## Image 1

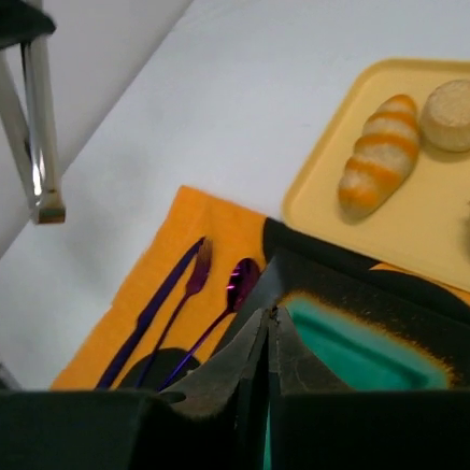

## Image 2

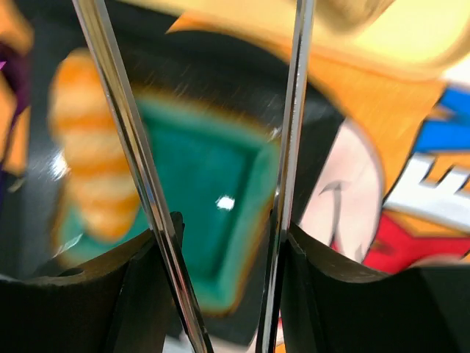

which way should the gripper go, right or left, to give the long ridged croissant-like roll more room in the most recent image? Right
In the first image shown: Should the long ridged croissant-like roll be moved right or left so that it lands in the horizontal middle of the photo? Left
